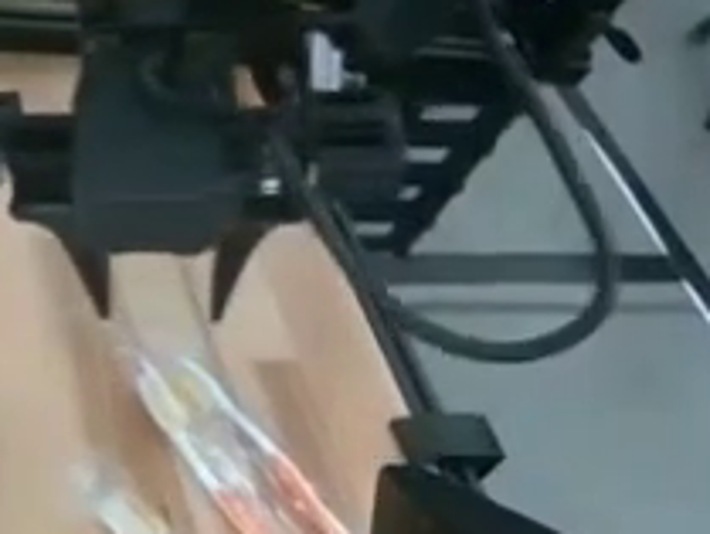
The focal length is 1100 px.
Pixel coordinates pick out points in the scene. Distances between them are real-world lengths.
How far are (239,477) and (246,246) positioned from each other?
125 millimetres

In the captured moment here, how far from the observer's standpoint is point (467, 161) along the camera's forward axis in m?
0.885

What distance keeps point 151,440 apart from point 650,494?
5.264ft

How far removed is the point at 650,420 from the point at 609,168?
669 millimetres

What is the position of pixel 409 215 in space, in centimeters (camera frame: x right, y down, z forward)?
(3.8, -4.0, 91.6)

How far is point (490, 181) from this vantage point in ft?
7.742

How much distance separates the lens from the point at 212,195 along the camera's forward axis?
1.203 feet

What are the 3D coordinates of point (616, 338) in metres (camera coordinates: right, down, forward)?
(0.462, 0.135, 2.213)

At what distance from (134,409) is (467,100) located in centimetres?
41.3

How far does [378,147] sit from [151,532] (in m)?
0.194

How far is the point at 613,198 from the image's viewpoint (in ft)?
8.218

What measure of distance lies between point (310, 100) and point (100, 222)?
91 mm

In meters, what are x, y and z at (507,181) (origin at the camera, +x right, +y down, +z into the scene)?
(0.289, -0.168, 2.375)

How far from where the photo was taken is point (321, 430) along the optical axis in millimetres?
561

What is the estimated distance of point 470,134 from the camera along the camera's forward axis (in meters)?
0.862

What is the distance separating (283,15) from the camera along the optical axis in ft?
1.192

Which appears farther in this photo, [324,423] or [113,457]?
[324,423]

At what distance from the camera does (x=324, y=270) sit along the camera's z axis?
63.9 centimetres

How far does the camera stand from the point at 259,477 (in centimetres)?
52.4
